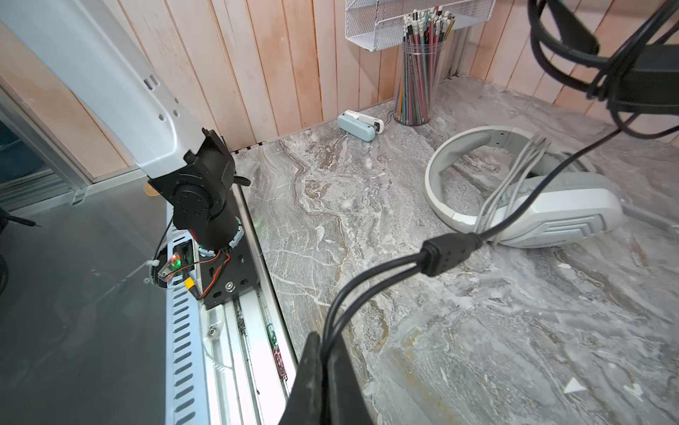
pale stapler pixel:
(x=360, y=125)
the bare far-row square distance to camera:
not in view
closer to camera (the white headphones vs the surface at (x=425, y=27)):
the white headphones
